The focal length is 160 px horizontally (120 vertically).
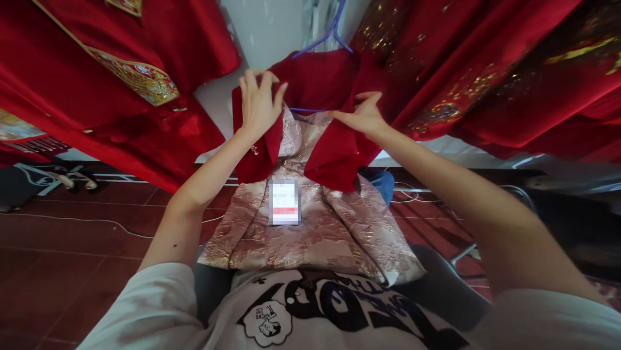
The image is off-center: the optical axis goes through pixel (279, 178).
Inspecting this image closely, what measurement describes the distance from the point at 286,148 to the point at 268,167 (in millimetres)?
78

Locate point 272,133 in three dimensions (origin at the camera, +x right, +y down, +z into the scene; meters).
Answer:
(-0.015, -0.133, 0.354)

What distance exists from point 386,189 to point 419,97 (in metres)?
0.350

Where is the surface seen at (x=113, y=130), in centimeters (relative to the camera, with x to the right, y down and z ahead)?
(-39.1, -15.1, 37.5)

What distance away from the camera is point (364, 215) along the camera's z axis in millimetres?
381

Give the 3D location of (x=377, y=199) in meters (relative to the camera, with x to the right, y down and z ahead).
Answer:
(0.275, 0.077, 0.444)

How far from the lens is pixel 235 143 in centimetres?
27.7

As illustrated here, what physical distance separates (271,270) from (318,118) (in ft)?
1.455

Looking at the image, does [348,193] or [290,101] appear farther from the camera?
[348,193]

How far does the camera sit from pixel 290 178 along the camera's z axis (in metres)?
0.474

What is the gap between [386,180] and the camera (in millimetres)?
545

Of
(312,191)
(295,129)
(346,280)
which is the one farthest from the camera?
(312,191)

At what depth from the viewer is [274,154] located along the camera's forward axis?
0.389 m

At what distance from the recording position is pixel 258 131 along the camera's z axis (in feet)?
0.945

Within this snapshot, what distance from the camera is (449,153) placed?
96.8cm

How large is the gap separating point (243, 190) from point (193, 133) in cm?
51.0

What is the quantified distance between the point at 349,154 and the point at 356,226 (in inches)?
8.59

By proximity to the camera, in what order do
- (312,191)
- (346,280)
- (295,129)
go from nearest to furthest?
(346,280), (295,129), (312,191)

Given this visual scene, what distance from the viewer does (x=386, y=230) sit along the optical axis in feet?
1.174

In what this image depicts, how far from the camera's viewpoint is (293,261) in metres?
0.265

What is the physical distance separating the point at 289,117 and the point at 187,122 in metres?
0.576

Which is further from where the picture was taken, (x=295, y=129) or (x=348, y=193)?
(x=348, y=193)

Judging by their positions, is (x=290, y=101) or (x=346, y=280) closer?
(x=346, y=280)
